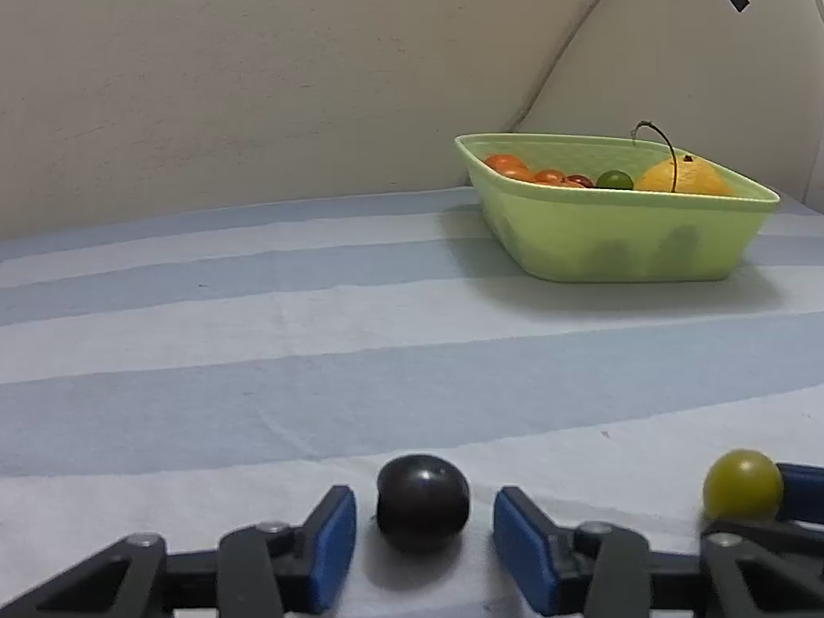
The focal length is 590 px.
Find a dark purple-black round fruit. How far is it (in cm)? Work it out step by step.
Location: (421, 508)
Opposite edges: (421, 553), (425, 455)
Apparent span = sqrt((425 - 421)**2 + (553 - 455)**2) = 98 px
Real span ~ 2.6 cm
Depth = focal length * real span / apparent span = 590 * 2.6 / 98 = 15.7 cm
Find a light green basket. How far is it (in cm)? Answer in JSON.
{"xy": [561, 234], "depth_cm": 27.1}
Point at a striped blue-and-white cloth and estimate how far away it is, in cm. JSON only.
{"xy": [180, 376], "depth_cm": 22.0}
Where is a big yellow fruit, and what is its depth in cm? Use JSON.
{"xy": [697, 177], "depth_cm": 29.2}
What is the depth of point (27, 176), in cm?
36.1
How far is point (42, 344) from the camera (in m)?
0.239
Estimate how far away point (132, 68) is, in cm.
34.6
